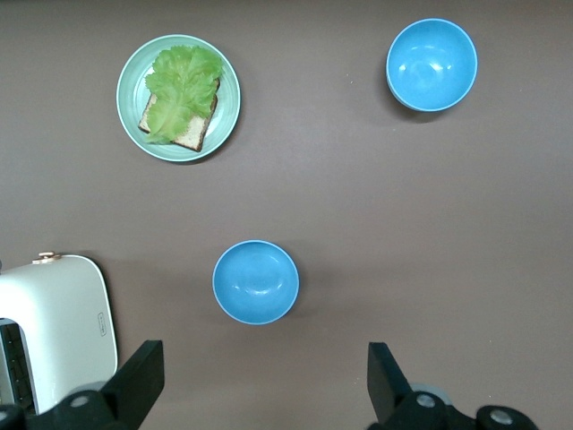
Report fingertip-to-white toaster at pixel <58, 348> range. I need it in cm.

~43.5 centimeters

